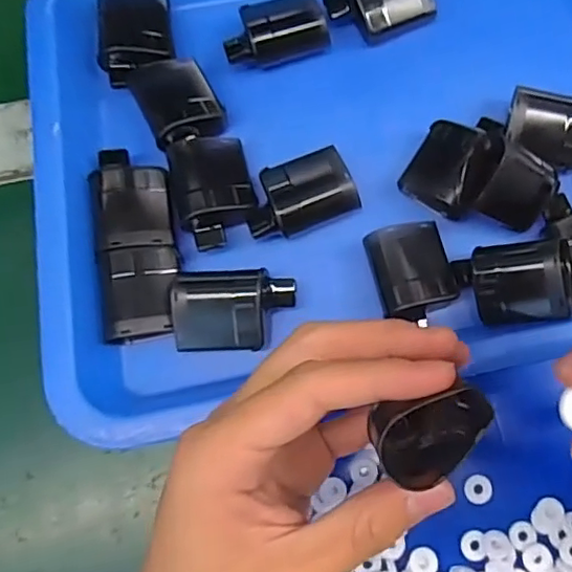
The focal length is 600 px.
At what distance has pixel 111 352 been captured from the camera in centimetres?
30.8

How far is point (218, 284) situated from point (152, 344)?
0.055 metres

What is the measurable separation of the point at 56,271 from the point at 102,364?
0.153 ft

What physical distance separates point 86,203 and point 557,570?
0.952 ft

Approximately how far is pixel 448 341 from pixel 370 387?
36 mm

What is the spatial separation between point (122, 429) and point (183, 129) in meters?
0.148

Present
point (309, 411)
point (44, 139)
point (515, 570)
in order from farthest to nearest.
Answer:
1. point (44, 139)
2. point (515, 570)
3. point (309, 411)

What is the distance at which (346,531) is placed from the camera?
0.630 feet

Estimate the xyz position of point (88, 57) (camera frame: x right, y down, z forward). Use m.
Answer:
(-0.104, -0.125, 0.347)

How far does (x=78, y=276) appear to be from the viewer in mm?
303

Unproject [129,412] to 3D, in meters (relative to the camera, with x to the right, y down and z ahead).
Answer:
(-0.068, 0.056, 0.295)

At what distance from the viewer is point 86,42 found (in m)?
0.346

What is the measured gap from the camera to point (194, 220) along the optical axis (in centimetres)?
30.5

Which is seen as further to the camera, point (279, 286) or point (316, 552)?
point (279, 286)

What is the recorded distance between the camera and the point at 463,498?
0.297m

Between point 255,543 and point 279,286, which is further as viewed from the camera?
point 279,286

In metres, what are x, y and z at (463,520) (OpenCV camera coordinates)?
(0.089, 0.116, 0.296)

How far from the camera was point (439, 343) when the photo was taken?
0.199 metres

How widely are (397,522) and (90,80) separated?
278 millimetres

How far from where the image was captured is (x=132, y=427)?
0.285 m

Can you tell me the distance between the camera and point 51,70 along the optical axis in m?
0.329

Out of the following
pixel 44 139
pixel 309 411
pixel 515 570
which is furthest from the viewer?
pixel 44 139

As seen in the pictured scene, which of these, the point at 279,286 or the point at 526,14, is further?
the point at 526,14
